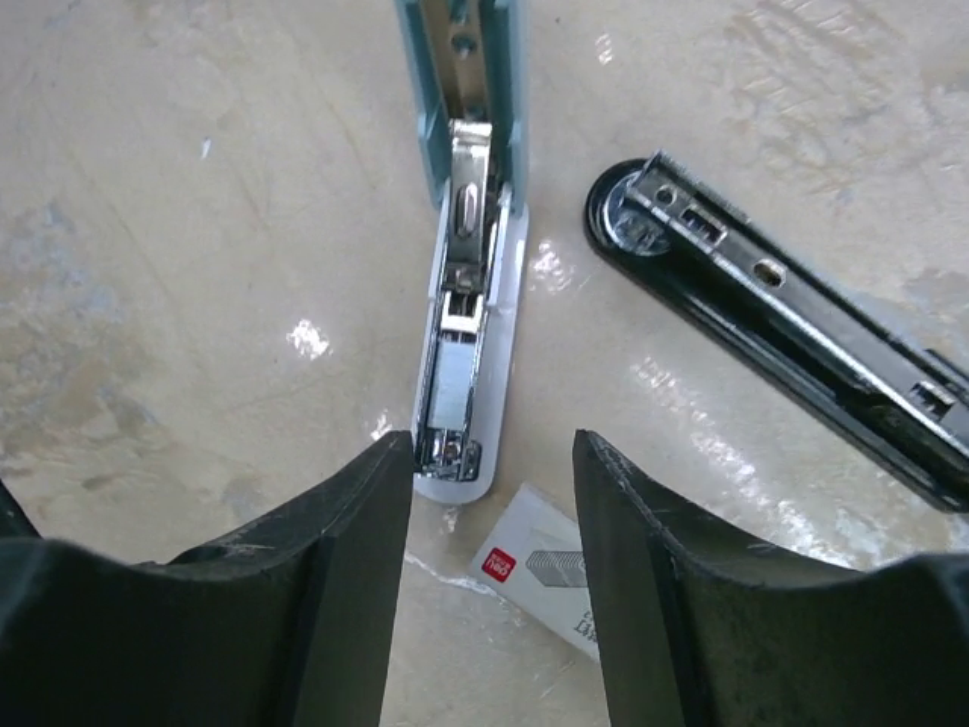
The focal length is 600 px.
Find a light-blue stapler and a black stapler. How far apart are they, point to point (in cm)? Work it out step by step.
Light-blue stapler: pixel (462, 303), depth ≈ 18.1 cm
Black stapler: pixel (788, 326), depth ≈ 16.8 cm
Gap across the image ≈ 9.3 cm
Depth gap = 18.1 - 16.8 = 1.3 cm
Distance = sqrt(gap across the image^2 + depth gap^2) = sqrt(9.3^2 + 1.3^2) = 9.4 cm
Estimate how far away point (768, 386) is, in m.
0.192
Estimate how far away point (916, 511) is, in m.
0.183
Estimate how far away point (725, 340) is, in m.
0.191
